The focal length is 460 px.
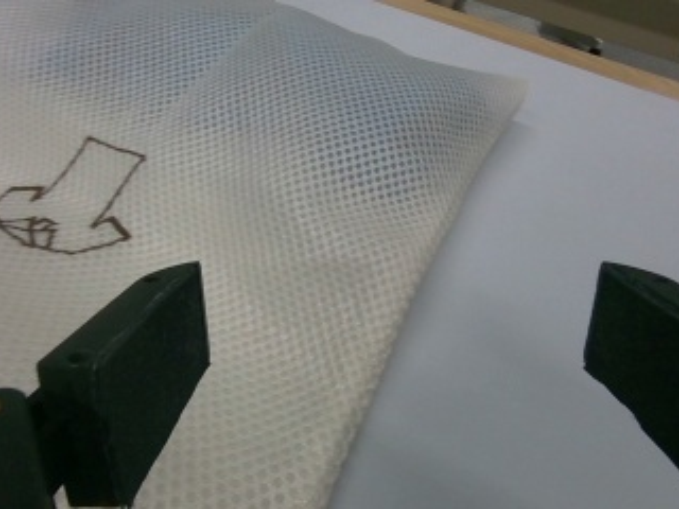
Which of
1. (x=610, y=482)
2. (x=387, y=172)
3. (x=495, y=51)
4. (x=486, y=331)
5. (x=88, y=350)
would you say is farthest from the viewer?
(x=495, y=51)

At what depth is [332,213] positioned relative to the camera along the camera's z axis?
0.190 m

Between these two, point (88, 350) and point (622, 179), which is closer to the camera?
point (88, 350)

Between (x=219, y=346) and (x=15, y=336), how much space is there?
0.063 m

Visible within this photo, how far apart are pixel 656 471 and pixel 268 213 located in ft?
0.536

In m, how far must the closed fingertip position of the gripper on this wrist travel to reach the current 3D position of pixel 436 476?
0.066

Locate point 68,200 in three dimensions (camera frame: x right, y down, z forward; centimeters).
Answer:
(-11.1, -2.2, 19.2)

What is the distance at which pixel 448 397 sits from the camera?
0.501 feet

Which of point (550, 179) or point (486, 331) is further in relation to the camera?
point (550, 179)

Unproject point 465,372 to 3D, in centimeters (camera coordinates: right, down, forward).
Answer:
(4.4, 4.1, 16.0)

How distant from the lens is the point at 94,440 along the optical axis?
6.5cm

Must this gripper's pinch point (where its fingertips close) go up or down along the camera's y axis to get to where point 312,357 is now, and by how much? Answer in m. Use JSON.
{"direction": "down", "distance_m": 0.028}

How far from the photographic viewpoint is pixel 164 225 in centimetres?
18.6

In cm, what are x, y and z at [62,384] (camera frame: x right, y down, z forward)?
(-3.7, 1.8, 6.3)

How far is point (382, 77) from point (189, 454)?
183mm

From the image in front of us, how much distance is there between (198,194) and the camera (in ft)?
0.643

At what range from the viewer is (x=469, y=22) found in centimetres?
40.4

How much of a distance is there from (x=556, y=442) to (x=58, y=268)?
0.182 meters

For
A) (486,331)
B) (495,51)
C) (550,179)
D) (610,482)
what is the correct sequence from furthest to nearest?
(495,51) > (550,179) > (486,331) > (610,482)

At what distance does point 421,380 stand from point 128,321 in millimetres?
108

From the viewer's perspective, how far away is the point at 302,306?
16.6 cm

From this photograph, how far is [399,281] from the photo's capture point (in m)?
0.172

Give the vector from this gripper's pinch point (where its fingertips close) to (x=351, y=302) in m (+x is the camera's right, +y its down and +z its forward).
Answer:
(-0.009, 0.011, 0.055)

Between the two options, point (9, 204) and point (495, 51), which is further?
point (495, 51)

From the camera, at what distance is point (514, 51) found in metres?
0.349

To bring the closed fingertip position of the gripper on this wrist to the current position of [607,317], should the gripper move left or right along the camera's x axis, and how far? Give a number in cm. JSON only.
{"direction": "right", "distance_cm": 4.0}

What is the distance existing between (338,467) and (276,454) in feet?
0.059
